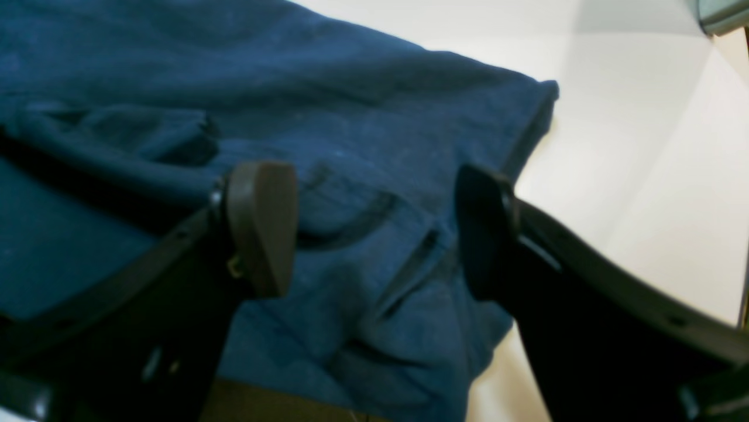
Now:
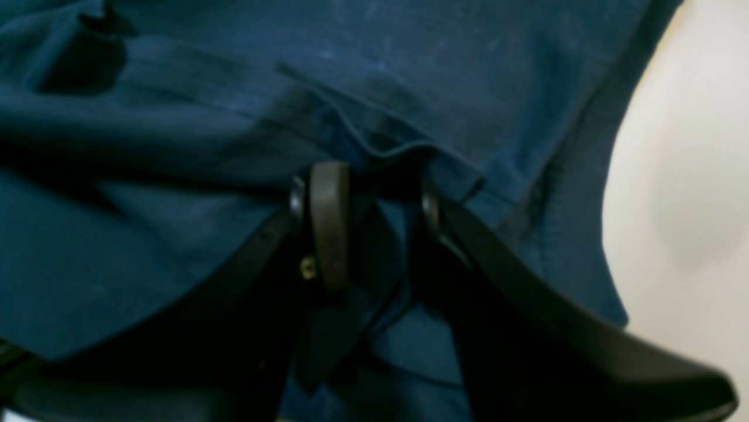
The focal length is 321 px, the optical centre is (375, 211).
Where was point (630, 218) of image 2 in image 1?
hidden
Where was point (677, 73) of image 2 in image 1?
[542, 176]
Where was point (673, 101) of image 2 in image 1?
[539, 193]
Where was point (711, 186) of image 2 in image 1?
hidden
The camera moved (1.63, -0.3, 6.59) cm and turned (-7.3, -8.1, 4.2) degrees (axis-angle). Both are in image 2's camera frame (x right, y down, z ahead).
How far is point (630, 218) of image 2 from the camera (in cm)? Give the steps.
Match in image 1: hidden, so can't triangulate
Estimated depth ≈ 13.1 cm
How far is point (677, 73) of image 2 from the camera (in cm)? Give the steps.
Match in image 1: (542, 176)
Lens distortion: small
Without the rotation = (542, 176) rotated by (7.3, 8.1, -4.2) degrees = (605, 113)
Shift in x = 605 - 677 = -72 px
Pixels from centre = 605 - 375 = 230 px
Depth = (focal length * move right - pixels from centre * move ahead) / shift = (321 * 1.63 - 230 * 6.59) / (-72) = (523.23 - 1515.7) / (-72) = -992.47 / (-72) = 13.8 cm
